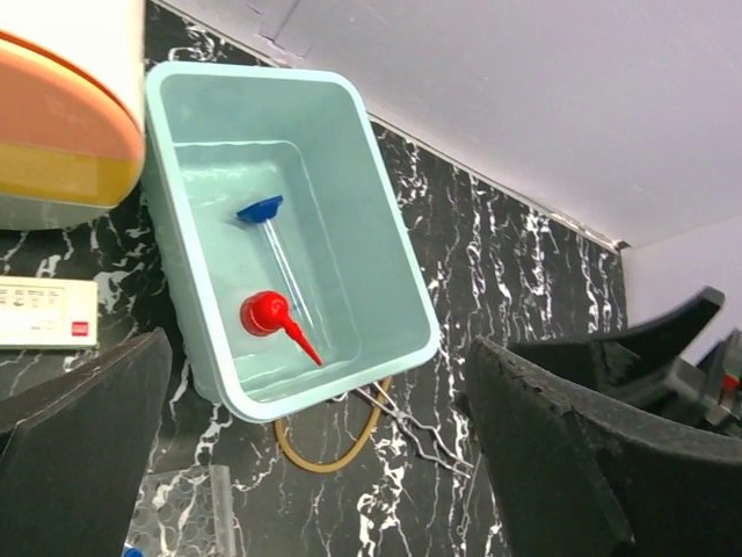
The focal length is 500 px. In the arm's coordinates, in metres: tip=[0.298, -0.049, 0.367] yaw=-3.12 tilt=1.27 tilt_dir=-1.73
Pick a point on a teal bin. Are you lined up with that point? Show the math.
Teal bin: at (256, 130)
Spot straight below the gripper: (112, 421)
Gap right in the image ≈ 0.091 m
Gap up in the image ≈ 0.294 m
Image right, in the arm's axes = (cos(yaw), sin(yaw)) = (cos(-3.12), sin(-3.12)) = (-1.000, -0.022)
Image up, in the arm's axes = (-sin(yaw), cos(yaw)) = (0.022, -1.000)
Move = gap right · image right + gap up · image up = 0.091 · (-1.000, -0.022) + 0.294 · (0.022, -1.000) = (-0.085, -0.296) m
Goal = tip + move = (0.298, -0.049) + (-0.085, -0.296) = (0.213, -0.345) m
Length of the move = √((-0.085)² + (-0.296)²) = 0.308 m
Lined up (within 0.02 m)? 0.308 ≥ 0.02, so no
